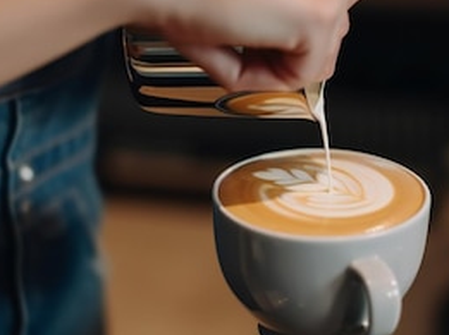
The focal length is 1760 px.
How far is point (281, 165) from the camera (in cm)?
97.9
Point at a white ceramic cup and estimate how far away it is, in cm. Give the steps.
Position in the image: (320, 246)
Endpoints: (214, 193), (408, 289)
Size in pixels = sqrt((408 - 214)^2 + (289 - 193)^2) = 216 px
Actual size: about 11.1 cm
Distance from the camera = focal length * actual size / size in pixels = 1760 * 11.1 / 216 = 90.4 cm
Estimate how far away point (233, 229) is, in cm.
89.6
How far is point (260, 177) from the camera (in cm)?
95.7
